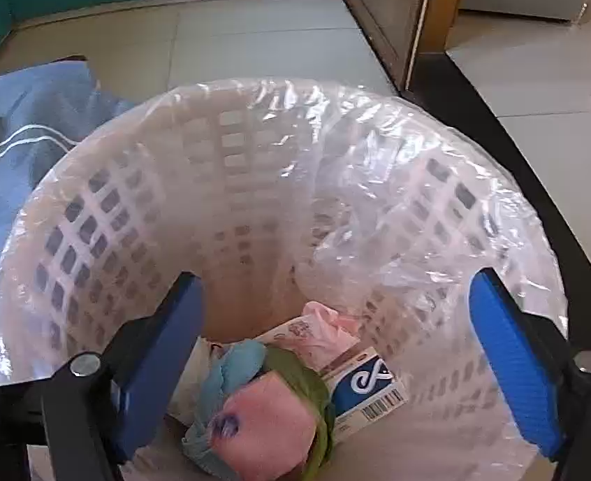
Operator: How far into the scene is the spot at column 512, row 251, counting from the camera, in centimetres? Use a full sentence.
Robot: Seen from the camera, the spot at column 512, row 251 lies at a depth of 20.9 centimetres.
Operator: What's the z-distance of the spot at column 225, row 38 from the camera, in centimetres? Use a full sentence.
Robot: The camera sees the spot at column 225, row 38 at a depth of 120.5 centimetres.
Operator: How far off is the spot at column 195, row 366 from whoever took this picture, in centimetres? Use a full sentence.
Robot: From the viewpoint of this photo, the spot at column 195, row 366 is 30.5 centimetres away.
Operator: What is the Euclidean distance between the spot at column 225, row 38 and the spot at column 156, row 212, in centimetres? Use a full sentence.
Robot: The estimated distance from the spot at column 156, row 212 to the spot at column 225, row 38 is 110.9 centimetres.
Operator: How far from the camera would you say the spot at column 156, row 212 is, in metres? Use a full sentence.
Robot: The spot at column 156, row 212 is at a depth of 0.276 metres.
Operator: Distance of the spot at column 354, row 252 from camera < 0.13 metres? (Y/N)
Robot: N
